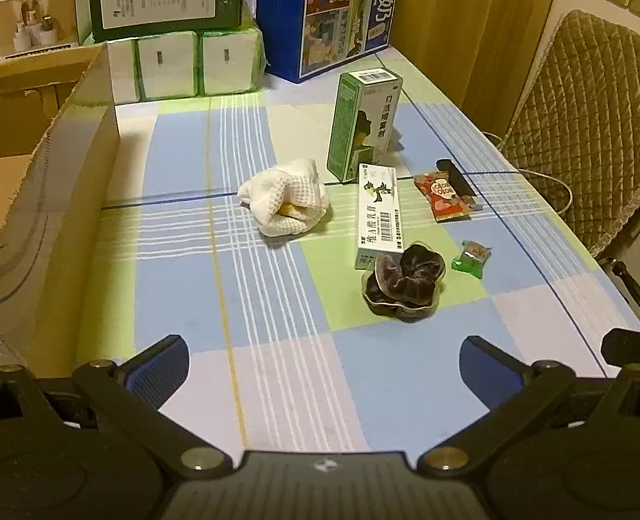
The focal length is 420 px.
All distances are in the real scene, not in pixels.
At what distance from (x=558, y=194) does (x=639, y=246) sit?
0.777 ft

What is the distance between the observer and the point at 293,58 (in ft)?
1.848

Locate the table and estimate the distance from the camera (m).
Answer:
(281,386), 0.278 m

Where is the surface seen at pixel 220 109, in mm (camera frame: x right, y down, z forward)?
(-134, -200, 521)

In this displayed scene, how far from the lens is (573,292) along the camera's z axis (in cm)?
36.2

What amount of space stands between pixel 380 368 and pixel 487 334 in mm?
99

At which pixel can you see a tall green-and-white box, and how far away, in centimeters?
(364, 124), 39.1 centimeters

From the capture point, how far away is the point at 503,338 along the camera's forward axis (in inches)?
12.63

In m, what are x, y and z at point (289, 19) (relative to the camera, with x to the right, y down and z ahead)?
(-0.045, -0.341, 0.523)

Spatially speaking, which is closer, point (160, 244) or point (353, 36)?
point (160, 244)

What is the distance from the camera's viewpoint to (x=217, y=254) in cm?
35.5

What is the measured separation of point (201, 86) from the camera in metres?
0.530

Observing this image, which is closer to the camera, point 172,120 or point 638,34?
point 172,120

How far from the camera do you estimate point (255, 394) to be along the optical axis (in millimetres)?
271

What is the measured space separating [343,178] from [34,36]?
0.475m

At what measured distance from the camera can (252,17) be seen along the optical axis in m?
0.550

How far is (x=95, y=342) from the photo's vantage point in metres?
0.280

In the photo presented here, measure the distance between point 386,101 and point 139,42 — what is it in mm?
334

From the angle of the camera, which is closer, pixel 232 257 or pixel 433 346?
pixel 433 346

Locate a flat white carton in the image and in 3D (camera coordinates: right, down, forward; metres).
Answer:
(380, 214), at (0.054, -0.041, 0.373)
